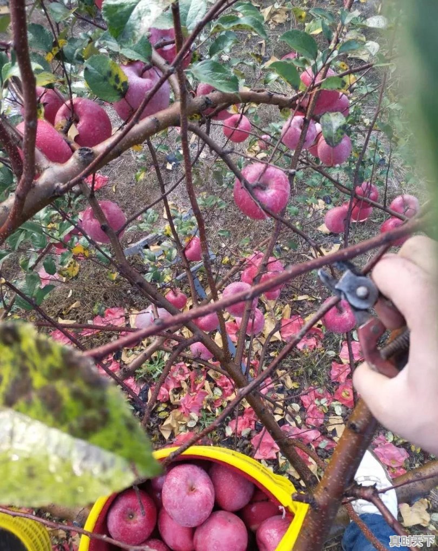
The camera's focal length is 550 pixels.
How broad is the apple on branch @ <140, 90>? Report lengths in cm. 7.2
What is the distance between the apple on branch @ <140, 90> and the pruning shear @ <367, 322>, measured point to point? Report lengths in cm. 39.4
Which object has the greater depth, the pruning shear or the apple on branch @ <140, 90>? apple on branch
